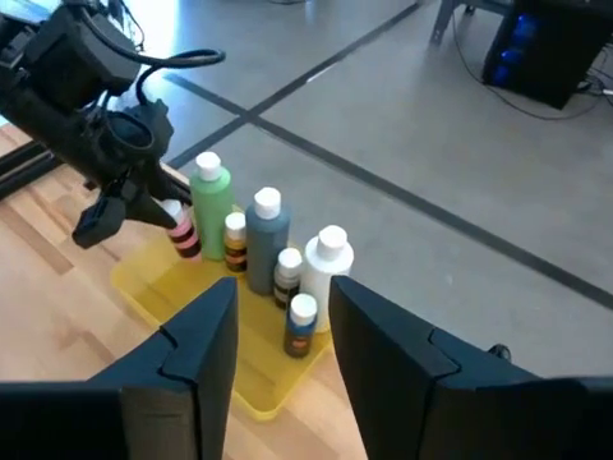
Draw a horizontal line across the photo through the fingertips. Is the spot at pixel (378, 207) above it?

yes

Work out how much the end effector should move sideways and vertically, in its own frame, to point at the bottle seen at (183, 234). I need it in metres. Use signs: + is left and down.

(0.096, 0.132)

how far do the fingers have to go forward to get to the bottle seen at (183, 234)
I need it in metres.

0.373

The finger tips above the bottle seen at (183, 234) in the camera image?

no

